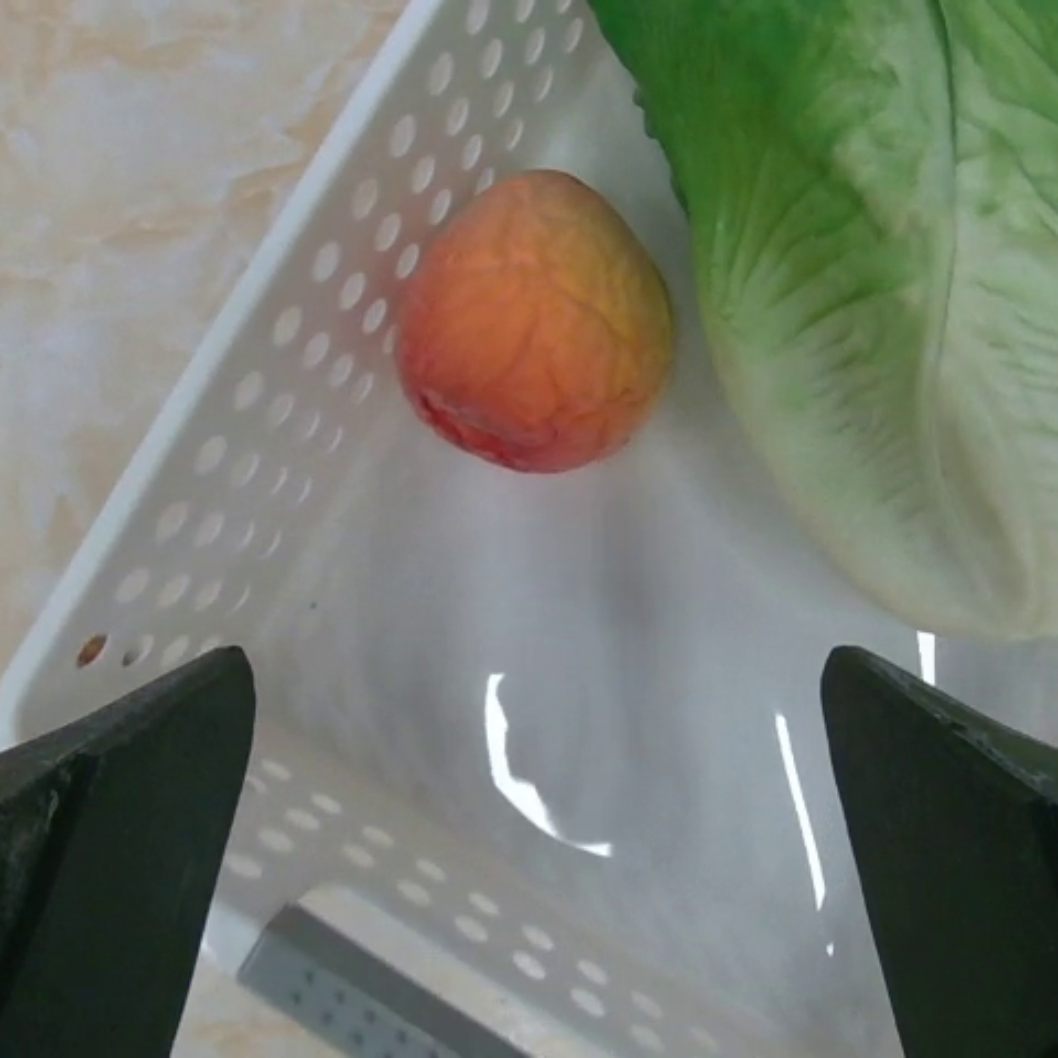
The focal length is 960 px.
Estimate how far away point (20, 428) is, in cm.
26.5
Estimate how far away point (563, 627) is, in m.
0.25
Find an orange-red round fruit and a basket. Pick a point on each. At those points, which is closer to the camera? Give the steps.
Orange-red round fruit: at (538, 309), depth ≈ 19.4 cm
Basket: at (538, 787), depth ≈ 24.5 cm
Comparison: 19.4 < 24.5
Closer to the camera: orange-red round fruit
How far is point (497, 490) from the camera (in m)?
0.25
